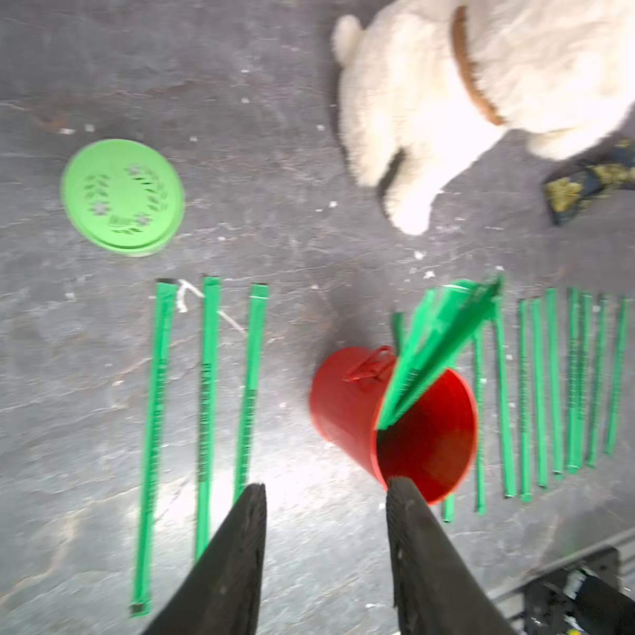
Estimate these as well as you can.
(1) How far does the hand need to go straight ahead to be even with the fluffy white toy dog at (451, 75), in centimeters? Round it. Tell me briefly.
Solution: Roughly 24 cm ahead of the tips.
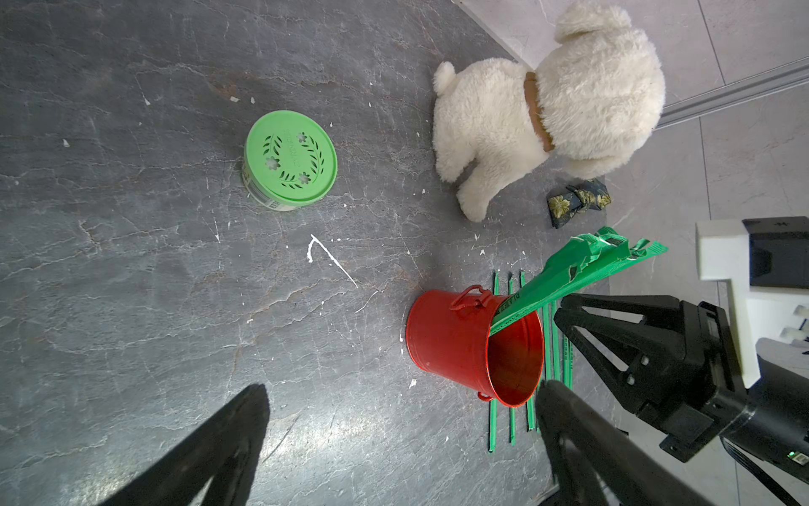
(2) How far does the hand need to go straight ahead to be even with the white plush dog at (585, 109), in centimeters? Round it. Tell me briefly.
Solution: Roughly 23 cm ahead of the tips.
